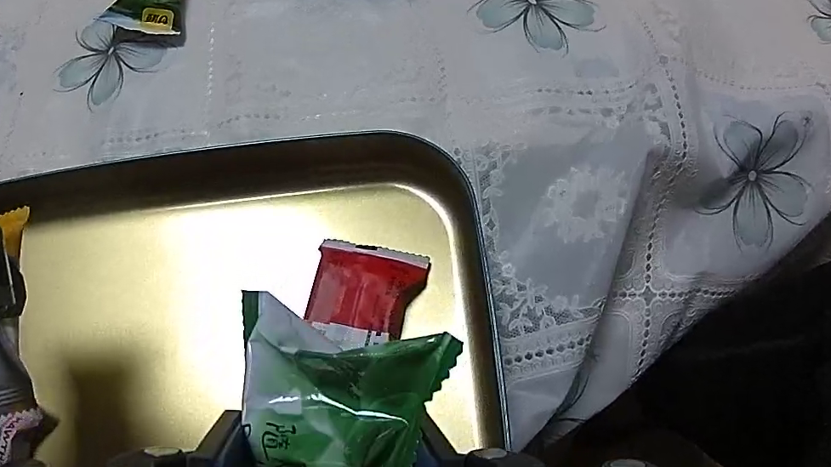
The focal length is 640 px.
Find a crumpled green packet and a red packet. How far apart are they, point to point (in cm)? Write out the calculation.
Crumpled green packet: at (338, 402), depth: about 13.3 cm
Red packet: at (364, 292), depth: about 26.1 cm
Difference in the image plane: about 2.3 cm
Depth difference = 26.1 - 13.3 = 12.8 cm
Distance = sqrt(difference in the image plane^2 + depth difference^2) = sqrt(2.3^2 + 12.8^2) = 13.0 cm
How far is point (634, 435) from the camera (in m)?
0.508
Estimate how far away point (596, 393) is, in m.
0.292
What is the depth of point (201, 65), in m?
0.333
